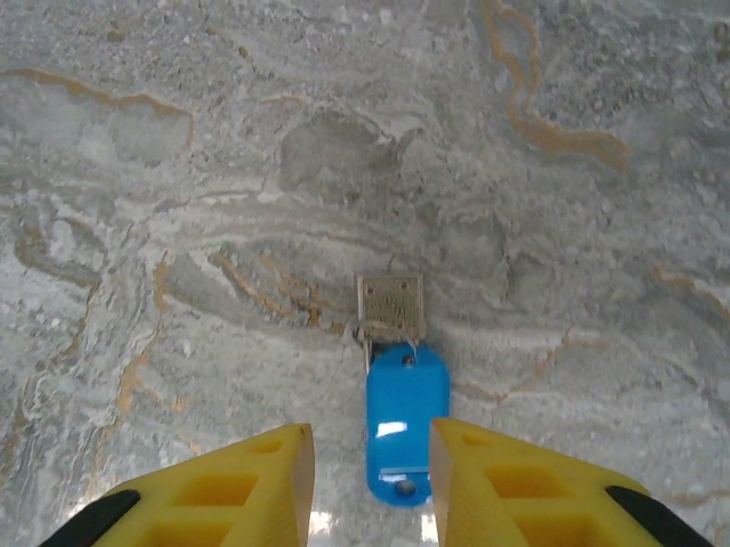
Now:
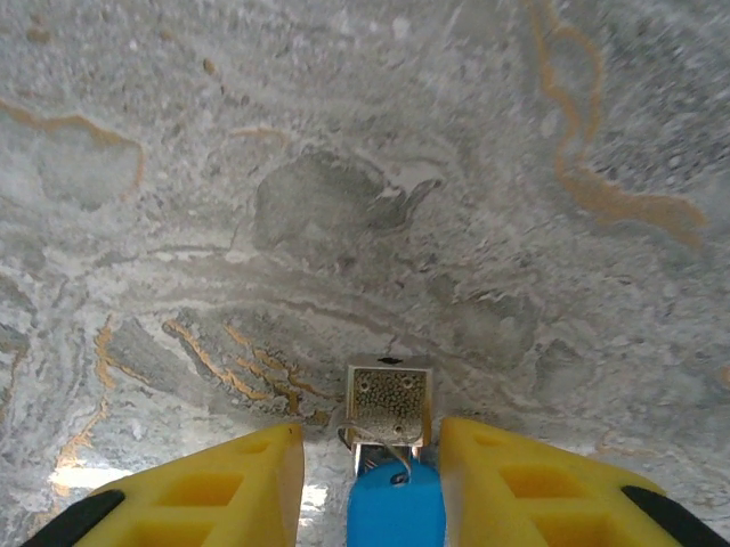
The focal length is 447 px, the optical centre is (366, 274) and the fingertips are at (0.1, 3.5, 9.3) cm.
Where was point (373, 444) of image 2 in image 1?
[381, 342]
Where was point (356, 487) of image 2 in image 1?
[371, 372]
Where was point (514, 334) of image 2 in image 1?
[488, 248]
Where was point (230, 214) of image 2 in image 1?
[261, 164]
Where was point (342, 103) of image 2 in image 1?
[344, 73]
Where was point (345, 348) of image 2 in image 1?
[354, 267]
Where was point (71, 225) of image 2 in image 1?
[137, 179]
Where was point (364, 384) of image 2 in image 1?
[370, 290]
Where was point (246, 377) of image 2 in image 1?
[276, 297]
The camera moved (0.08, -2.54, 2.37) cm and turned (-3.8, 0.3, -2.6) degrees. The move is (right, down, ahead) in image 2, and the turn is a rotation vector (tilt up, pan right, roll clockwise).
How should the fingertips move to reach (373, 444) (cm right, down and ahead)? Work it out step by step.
In image 1: (381, 342)
Lens distortion: small
Without the rotation = (381, 342) rotated by (3.8, -0.3, 2.6) degrees = (376, 312)
Shift in y = 312 - 444 = -132 px
Pixels from centre = 312 - 274 = 38 px
Depth = (focal length × move down - pixels from centre × move ahead) / shift = (447 × (-2.54) - 38 × 2.37) / (-132) = (-1135.38 - 90.06) / (-132) = -1225.44 / (-132) = 9.3 cm
Right of the camera = (x - centre x) × depth / focal length = (373 - 366) × 9.3 / 447 = 0.1 cm
Down from the camera = (y - centre y) × depth / focal length = (444 - 274) × 9.3 / 447 = 3.5 cm
From the fingertips = (right, down, depth) - fingertips = (0.1, 3.5, 9.3) - (0.1, 3.5, 9.3) = (0.0, 0.0, 0.0) cm
Between the fingers? yes
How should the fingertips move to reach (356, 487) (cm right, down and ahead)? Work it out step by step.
In image 1: (371, 372)
Lens distortion: small
Without the rotation = (371, 372) rotated by (3.8, -0.3, 2.6) degrees = (365, 341)
Shift in y = 341 - 487 = -146 px
Pixels from centre = 341 - 274 = 67 px
Depth = (focal length × move down - pixels from centre × move ahead) / shift = (447 × (-2.54) - 67 × 2.37) / (-146) = (-1135.38 - 158.79) / (-146) = -1294.17 / (-146) = 8.9 cm
Right of the camera = (x - centre x) × depth / focal length = (356 - 366) × 8.9 / 447 = -0.2 cm
Down from the camera = (y - centre y) × depth / focal length = (487 - 274) × 8.9 / 447 = 4.2 cm
From the fingertips = (right, down, depth) - fingertips = (-0.2, 4.2, 8.9) - (0.1, 3.5, 9.3) = (-0.3, 0.7, -0.4) cm
Between the fingers? yes
